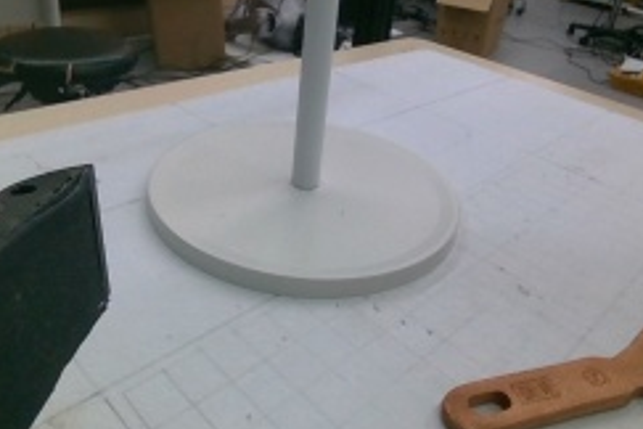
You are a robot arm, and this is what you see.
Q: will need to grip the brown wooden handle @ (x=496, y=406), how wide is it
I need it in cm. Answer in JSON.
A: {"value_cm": 2.4}
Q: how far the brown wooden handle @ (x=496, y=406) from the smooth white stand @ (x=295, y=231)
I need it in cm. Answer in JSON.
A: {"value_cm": 14.7}
